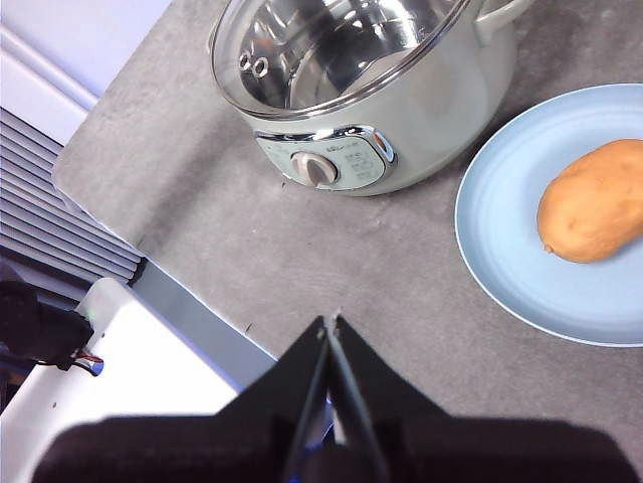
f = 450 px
How much distance separates the camera from the surface at column 423, row 248 (cm)? Return JSON. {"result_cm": 38.8}
which of the surface at column 270, row 141 and the surface at column 135, row 161 does the camera see from farther away
Return JSON. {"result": "surface at column 135, row 161"}
Which one is more in the foreground, the surface at column 261, row 395 or the surface at column 280, row 445? Return JSON. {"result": "surface at column 280, row 445"}
Which one is more distant from the lens: the surface at column 188, row 106 or the surface at column 450, row 182? Return JSON. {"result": "surface at column 188, row 106"}
